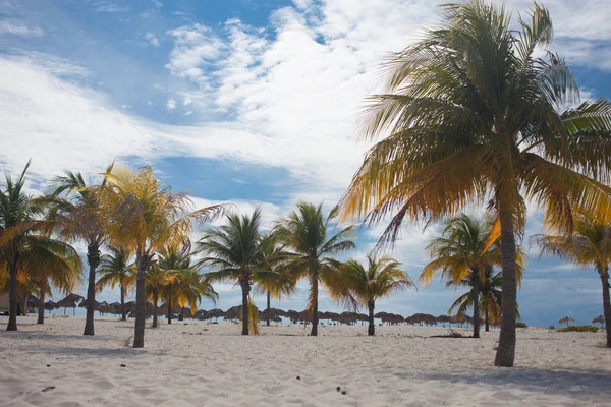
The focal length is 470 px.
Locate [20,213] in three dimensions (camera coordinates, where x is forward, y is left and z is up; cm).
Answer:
(1847, 1120, -38)

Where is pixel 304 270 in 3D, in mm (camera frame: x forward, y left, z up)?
(23734, 26, -3373)

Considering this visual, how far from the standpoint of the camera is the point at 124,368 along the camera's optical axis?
742cm

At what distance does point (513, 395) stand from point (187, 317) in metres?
58.5

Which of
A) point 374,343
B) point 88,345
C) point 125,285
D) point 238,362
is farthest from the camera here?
point 125,285

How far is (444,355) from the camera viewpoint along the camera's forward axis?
11875 millimetres

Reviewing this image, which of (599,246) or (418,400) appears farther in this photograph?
(599,246)

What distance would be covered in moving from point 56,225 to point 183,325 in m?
20.5

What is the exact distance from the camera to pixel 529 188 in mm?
10031

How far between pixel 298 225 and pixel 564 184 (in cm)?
1620

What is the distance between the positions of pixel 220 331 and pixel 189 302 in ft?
41.0

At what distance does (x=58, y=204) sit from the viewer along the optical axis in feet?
56.3

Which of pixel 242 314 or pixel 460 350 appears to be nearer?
pixel 460 350

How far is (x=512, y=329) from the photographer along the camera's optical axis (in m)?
9.52

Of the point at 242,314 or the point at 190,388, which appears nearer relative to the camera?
the point at 190,388

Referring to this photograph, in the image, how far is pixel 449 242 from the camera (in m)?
23.0

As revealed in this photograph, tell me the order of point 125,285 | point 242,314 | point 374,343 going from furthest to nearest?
1. point 125,285
2. point 242,314
3. point 374,343

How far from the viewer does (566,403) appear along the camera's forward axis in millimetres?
5523

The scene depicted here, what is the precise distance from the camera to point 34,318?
1227 inches

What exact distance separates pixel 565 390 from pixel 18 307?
3938 cm

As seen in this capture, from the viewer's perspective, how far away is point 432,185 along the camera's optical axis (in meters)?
9.35

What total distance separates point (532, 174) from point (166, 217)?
9.61 m

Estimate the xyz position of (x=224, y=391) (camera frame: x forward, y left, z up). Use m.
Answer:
(5.98, 1.03, -2.40)
